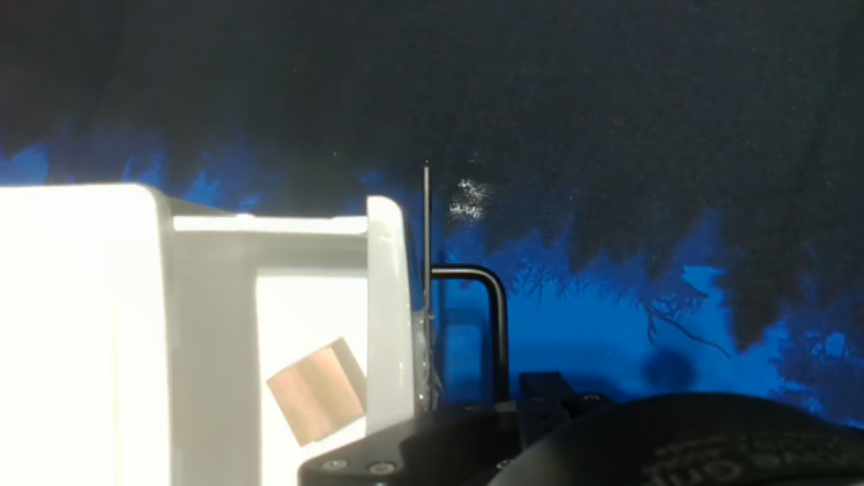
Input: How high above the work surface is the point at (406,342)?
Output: approximately 18.7 cm
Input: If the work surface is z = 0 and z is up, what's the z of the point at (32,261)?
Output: approximately 20.0 cm
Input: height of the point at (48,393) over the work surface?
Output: approximately 20.0 cm
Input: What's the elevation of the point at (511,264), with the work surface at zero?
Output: approximately 0.0 cm
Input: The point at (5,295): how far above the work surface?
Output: approximately 20.1 cm
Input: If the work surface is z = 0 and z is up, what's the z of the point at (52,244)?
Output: approximately 19.9 cm
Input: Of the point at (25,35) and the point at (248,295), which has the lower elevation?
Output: the point at (25,35)
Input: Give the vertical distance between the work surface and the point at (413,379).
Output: approximately 18.5 cm
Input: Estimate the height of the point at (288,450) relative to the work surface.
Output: approximately 10.4 cm
